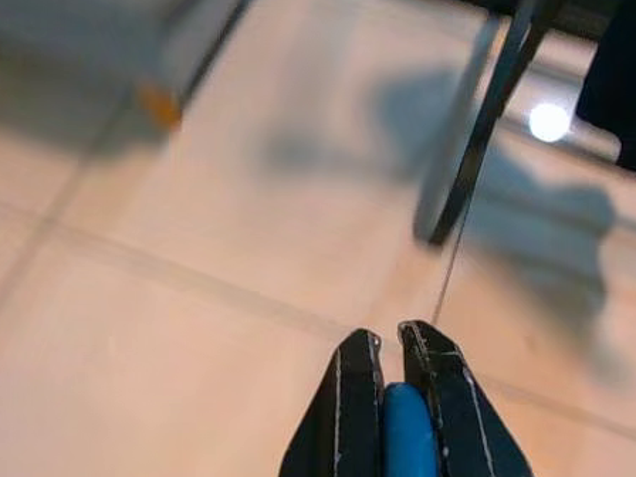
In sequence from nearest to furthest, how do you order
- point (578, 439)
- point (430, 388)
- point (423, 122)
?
point (430, 388) < point (578, 439) < point (423, 122)

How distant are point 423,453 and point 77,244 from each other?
2.802 ft

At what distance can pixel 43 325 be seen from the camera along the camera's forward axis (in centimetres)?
79.8

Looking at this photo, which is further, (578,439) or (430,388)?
(578,439)

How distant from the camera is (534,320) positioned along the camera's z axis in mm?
799

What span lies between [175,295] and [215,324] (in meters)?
0.07

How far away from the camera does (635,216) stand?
877 mm

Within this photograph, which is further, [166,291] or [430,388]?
[166,291]

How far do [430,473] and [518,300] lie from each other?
0.79 metres

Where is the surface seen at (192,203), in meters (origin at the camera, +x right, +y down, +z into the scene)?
(-0.187, -0.051, 0.877)

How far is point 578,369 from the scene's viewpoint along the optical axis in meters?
0.77

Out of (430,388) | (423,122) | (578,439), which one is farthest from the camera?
(423,122)

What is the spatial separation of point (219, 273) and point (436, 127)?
1.399ft

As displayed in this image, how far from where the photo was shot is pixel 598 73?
2.213 feet

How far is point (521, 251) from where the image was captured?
2.775 feet

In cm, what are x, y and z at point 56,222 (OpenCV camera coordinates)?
(-37.8, -2.3, 86.2)

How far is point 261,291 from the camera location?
81.6cm

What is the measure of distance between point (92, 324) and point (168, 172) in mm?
252

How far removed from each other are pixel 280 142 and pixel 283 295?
0.26 metres

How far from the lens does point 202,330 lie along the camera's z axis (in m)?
0.79

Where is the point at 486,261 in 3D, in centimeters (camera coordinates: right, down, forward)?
(24.6, 3.4, 83.7)

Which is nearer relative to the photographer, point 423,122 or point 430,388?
point 430,388

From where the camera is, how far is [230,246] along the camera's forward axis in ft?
2.77
